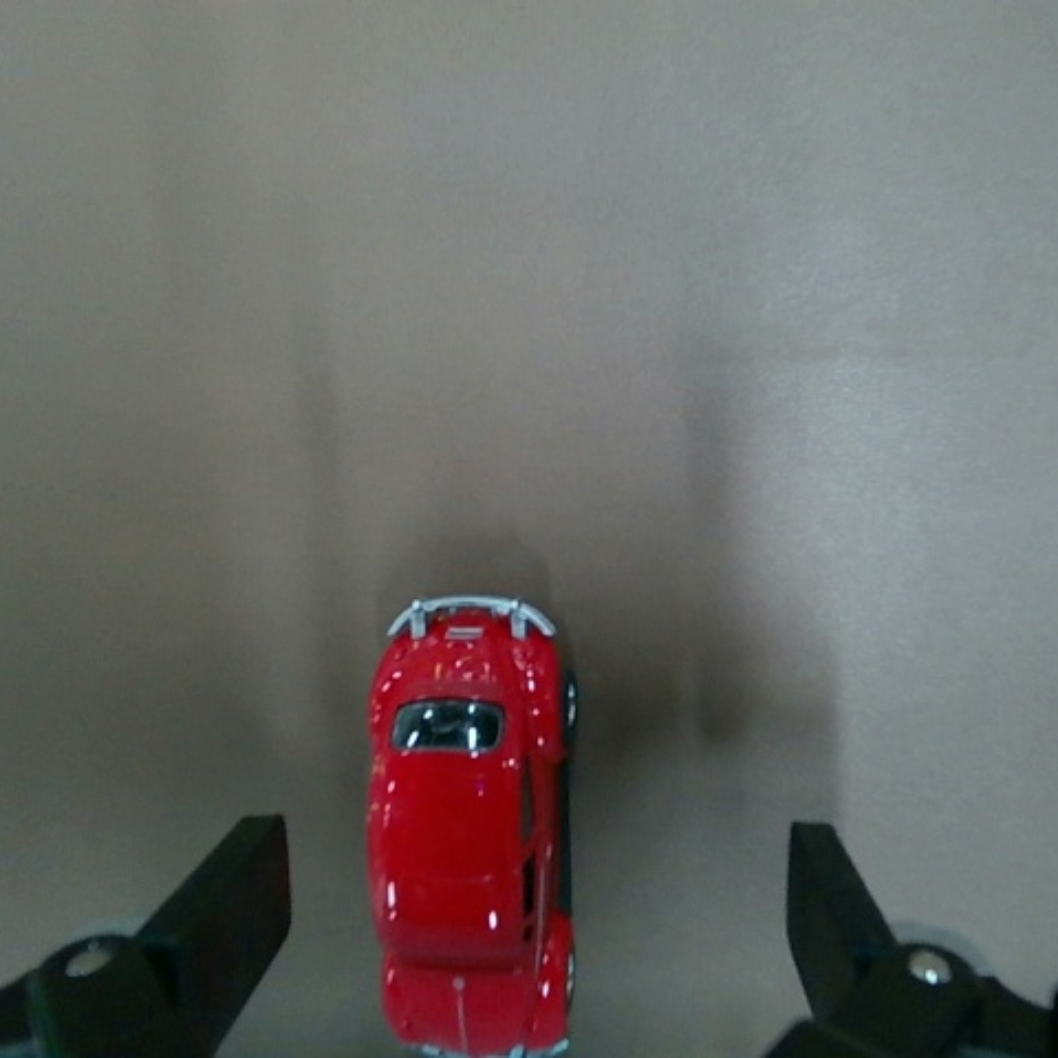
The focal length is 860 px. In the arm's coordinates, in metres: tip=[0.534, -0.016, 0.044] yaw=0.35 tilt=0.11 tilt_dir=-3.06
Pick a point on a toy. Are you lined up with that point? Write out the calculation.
Toy: pixel (470, 827)
Where the gripper would land: (565, 790)
Offset right in the picture: about -0.016 m
Offset up in the picture: about 0.000 m
Picture right, in the arm's axes = (cos(yaw), sin(yaw)) = (cos(0.35), sin(0.35)) = (0.939, 0.343)
Picture up, in the arm's axes = (-sin(yaw), cos(yaw)) = (-0.343, 0.939)
Move = offset right * picture right + offset up * picture up = -0.016 * (0.939, 0.343) + 0.000 * (-0.343, 0.939) = (-0.015, -0.005) m
Goal = tip + move = (0.534, -0.016) + (-0.015, -0.005) = (0.519, -0.021) m
Distance to move = sqrt((-0.015)^2 + (-0.005)^2) = 0.016 m
Lined up (within 0.02 m)? 0.016 < 0.02, so yes
